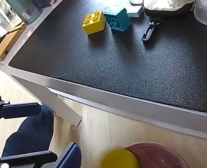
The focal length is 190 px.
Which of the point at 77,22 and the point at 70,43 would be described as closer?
the point at 70,43

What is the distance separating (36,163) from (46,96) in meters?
0.54

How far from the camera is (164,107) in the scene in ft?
0.58

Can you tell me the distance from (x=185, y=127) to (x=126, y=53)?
0.388 feet

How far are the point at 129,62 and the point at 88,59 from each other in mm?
67

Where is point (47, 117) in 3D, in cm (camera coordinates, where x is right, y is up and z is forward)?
(-21.5, -12.1, 68.1)

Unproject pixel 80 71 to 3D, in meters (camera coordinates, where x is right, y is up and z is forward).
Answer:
(-0.033, 0.017, 0.265)

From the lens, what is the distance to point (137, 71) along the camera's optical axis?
0.22m

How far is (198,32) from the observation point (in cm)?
20.8

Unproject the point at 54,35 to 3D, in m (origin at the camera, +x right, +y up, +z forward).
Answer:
(-0.104, 0.100, 0.378)

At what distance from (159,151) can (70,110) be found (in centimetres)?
43.0

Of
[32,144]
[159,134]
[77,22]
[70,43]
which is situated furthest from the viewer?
[159,134]

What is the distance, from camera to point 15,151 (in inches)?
16.88

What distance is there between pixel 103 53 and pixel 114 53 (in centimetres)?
1.8

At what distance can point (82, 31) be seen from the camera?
33.0cm

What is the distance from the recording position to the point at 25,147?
46.5 centimetres

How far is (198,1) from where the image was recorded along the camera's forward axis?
20.8 centimetres

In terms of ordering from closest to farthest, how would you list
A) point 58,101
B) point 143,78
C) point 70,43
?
point 143,78 < point 70,43 < point 58,101

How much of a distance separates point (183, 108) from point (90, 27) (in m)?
0.20

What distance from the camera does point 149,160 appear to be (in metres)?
0.48

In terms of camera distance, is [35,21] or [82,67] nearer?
[82,67]

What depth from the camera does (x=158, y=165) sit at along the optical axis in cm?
51.4

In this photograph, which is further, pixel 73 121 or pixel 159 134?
pixel 73 121
